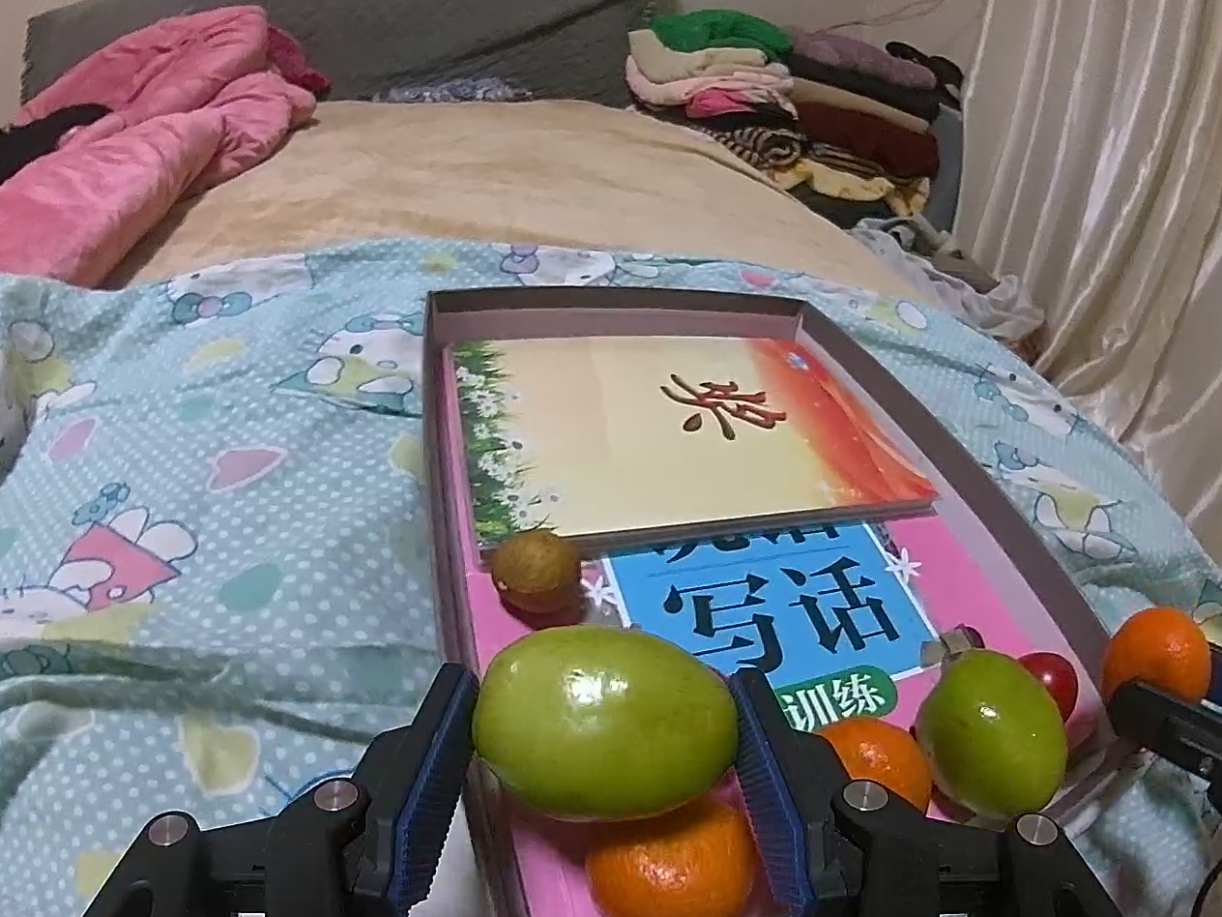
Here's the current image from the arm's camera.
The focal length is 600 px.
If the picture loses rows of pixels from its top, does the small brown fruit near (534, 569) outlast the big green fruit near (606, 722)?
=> No
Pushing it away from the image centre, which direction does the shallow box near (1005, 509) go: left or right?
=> Right
